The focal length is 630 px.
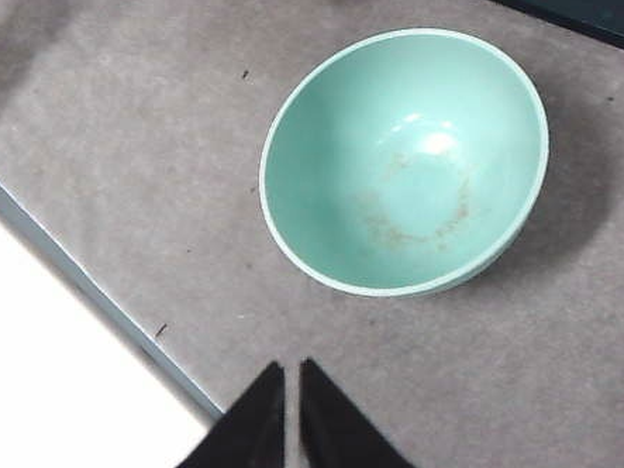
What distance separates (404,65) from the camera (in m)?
0.287

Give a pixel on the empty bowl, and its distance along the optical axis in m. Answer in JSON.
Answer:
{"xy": [404, 161], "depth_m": 0.318}

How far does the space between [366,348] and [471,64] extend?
0.443 ft

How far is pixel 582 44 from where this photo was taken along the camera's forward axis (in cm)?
30.7

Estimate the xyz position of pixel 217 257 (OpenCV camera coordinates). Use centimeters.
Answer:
(-5.2, 1.3, 34.5)

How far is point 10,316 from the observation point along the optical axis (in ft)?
1.260

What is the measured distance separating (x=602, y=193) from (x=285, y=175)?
139 millimetres

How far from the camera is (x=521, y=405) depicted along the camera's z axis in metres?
0.267

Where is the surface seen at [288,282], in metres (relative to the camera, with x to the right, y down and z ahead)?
(-0.012, 0.025, 0.326)

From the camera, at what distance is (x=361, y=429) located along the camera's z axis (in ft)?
0.306

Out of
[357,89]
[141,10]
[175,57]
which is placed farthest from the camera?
[141,10]

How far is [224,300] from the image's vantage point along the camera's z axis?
0.335m

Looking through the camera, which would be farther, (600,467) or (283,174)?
(283,174)

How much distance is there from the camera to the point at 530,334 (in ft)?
0.902

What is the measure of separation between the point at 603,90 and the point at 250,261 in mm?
189

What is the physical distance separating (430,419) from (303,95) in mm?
155

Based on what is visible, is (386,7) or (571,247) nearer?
(571,247)

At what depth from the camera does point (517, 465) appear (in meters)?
0.261
